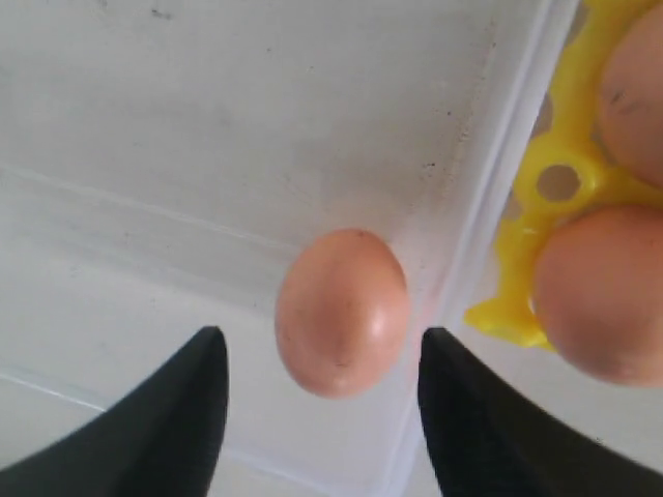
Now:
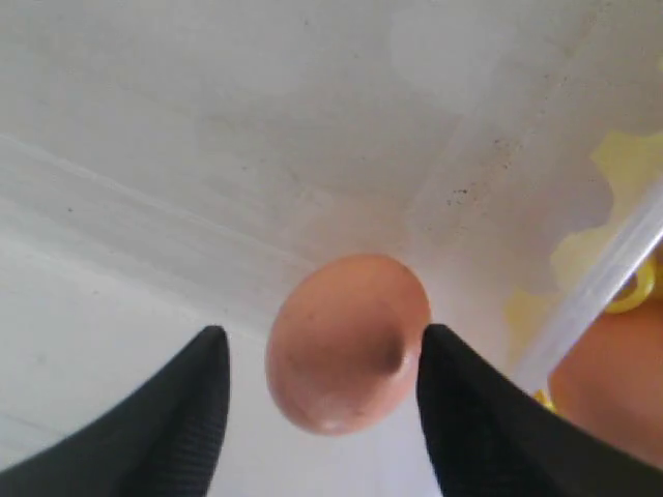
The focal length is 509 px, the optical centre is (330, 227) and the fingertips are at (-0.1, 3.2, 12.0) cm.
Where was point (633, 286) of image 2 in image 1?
[575, 183]
